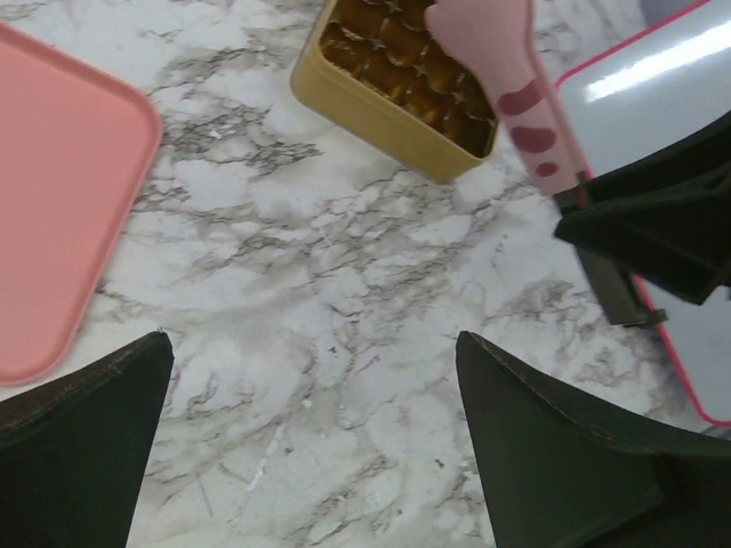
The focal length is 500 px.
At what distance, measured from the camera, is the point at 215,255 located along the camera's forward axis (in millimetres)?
366

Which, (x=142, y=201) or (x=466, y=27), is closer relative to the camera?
(x=466, y=27)

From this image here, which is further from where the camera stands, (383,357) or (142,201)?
(383,357)

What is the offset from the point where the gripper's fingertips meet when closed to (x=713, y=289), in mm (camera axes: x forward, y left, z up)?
(106, -188, 13)

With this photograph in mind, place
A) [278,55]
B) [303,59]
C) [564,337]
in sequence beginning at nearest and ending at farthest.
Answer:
[303,59] → [278,55] → [564,337]

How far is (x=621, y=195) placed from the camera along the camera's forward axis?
291 millimetres

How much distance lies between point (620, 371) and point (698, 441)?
542mm

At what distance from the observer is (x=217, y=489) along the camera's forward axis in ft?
1.101

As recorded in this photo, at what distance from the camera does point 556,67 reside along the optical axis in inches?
23.77

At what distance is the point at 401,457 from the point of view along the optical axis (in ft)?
1.340

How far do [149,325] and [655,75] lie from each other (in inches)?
21.41

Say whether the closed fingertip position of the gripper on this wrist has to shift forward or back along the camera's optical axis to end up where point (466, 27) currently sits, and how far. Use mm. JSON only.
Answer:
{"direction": "forward", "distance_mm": 93}

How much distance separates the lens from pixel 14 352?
29.2 cm

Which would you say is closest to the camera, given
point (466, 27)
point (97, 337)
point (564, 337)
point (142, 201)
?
point (466, 27)

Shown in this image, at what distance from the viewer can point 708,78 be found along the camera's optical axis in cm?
51.4

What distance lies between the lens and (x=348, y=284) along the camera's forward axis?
1.365 feet

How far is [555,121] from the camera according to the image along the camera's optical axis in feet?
0.851

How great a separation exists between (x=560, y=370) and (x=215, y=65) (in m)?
0.433

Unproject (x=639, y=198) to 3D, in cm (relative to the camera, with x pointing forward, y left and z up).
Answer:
(26.0, -13.9, 3.9)

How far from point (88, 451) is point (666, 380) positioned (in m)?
0.644

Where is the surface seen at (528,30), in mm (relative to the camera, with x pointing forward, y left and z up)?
(238, -76, 115)

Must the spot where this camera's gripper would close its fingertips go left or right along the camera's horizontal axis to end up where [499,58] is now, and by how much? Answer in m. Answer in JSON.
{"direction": "right", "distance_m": 0.081}

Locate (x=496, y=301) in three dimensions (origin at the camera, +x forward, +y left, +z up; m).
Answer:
(0.489, -0.126, -0.027)

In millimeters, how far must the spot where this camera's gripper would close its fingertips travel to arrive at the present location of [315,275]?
256

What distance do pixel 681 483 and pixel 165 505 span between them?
13.34 inches

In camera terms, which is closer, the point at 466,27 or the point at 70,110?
the point at 466,27

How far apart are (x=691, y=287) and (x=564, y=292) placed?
0.921 ft
